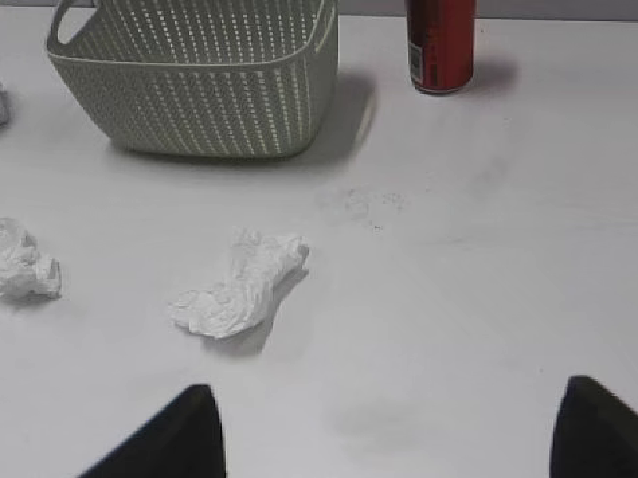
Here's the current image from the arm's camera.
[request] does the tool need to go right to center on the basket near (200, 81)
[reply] No.
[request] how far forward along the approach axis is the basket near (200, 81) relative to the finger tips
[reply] 373 mm.
